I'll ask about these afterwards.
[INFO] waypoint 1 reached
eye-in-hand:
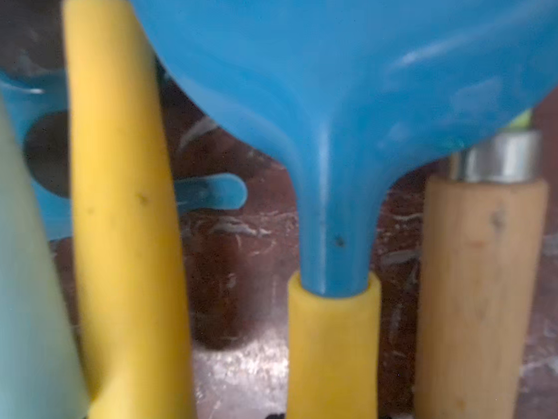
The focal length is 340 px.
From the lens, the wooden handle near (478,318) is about 6.3 centimetres away.
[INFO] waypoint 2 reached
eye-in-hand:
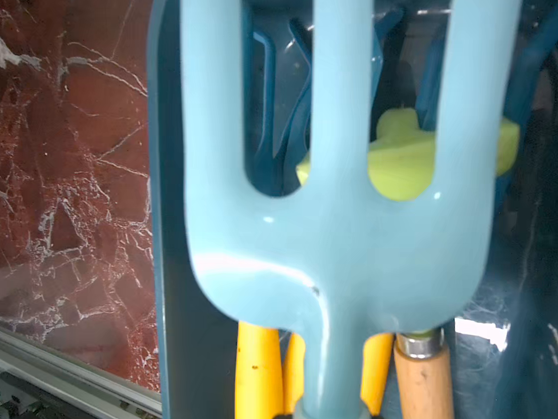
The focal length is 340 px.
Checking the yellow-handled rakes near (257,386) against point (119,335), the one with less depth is the yellow-handled rakes near (257,386).
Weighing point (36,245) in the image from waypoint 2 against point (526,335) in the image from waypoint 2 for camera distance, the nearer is point (526,335) in the image from waypoint 2.
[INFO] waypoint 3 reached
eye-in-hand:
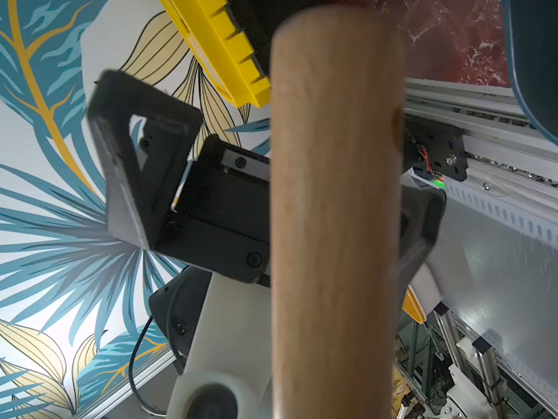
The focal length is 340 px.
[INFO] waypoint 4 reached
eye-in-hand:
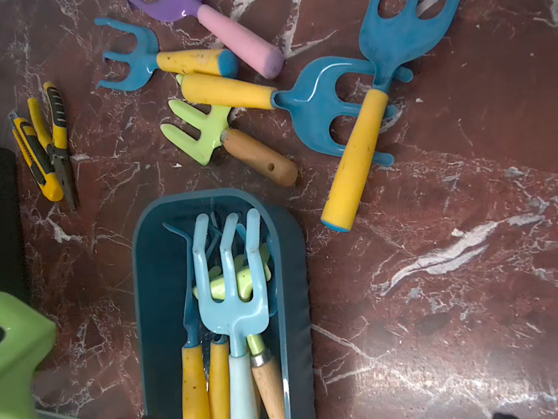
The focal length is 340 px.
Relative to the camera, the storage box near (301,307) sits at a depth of 27.8 centimetres.
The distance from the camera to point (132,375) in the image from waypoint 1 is 8.1 centimetres.
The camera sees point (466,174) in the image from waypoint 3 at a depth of 39.7 centimetres.
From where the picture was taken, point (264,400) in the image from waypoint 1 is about 11.2 centimetres away.
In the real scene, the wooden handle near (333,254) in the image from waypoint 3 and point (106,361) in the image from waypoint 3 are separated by 90.5 centimetres, point to point.
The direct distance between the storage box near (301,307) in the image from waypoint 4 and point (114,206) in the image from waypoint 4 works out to 30.1 centimetres.
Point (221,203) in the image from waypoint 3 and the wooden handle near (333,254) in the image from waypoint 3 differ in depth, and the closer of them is the wooden handle near (333,254) in the image from waypoint 3.
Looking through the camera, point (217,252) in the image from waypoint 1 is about 11.0 centimetres away.
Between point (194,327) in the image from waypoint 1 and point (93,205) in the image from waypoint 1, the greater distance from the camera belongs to point (194,327) in the image from waypoint 1.
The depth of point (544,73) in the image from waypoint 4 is 21.4 centimetres.
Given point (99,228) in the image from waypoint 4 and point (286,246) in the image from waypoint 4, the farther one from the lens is point (99,228) in the image from waypoint 4.
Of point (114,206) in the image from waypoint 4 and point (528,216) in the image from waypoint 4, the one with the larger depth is point (114,206) in the image from waypoint 4.
